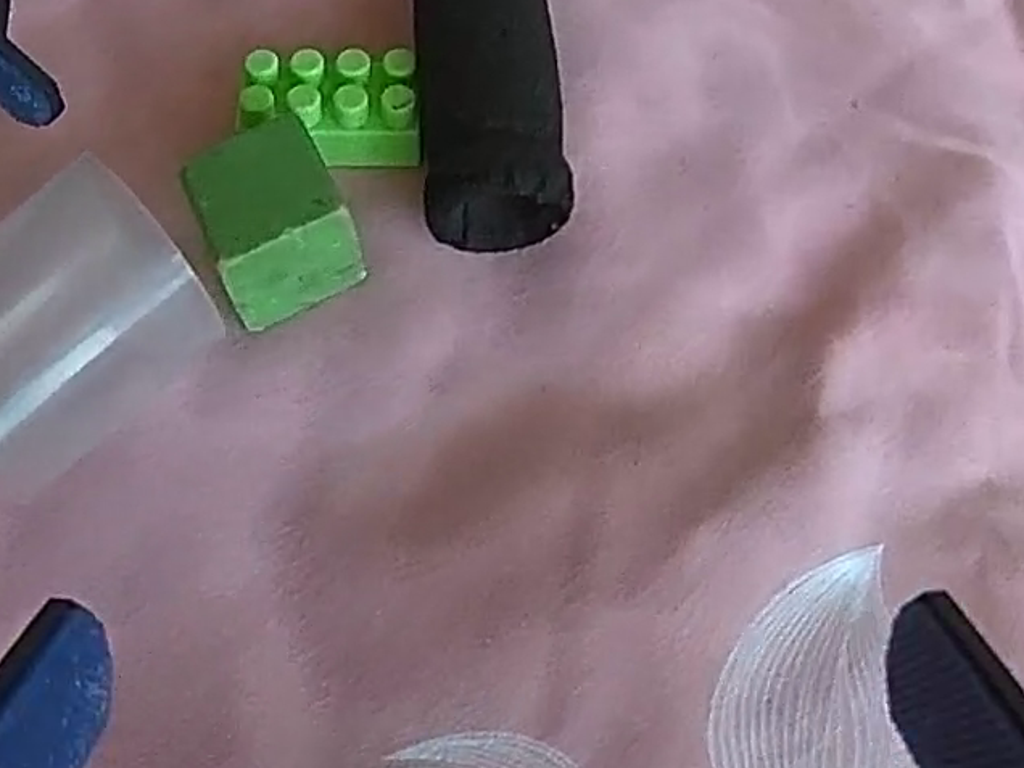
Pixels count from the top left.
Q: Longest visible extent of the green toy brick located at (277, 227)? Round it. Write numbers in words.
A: four centimetres
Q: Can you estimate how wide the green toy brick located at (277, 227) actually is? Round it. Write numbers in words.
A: three centimetres
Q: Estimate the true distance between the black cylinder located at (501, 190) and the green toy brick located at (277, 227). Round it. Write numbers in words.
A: five centimetres
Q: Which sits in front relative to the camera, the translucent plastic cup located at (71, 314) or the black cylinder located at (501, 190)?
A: the translucent plastic cup
